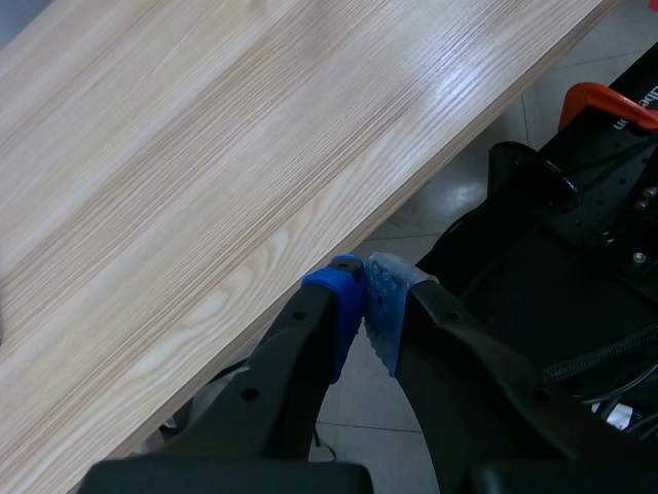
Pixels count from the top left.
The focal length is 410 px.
Q: How do pixel [163, 155] and pixel [242, 177] compare, which is closer to the camera?
A: Pixel [242, 177]
Q: How far do you reckon pixel [434, 395] is from pixel [589, 98]? Report lengths in cm. Roughly is fine.
A: 47 centimeters
Q: For the log: distance between pixel [46, 233] and pixel [118, 456]? Report lengths in cm. Roughly is fine.
A: 21 centimeters
Q: how far away is pixel [434, 395] from the camera in this shot
Report lengths in cm. Roughly is fine.
A: 9 centimeters
Q: Does pixel [118, 456] lie beyond 20 centimeters of the camera? True or false?
A: True
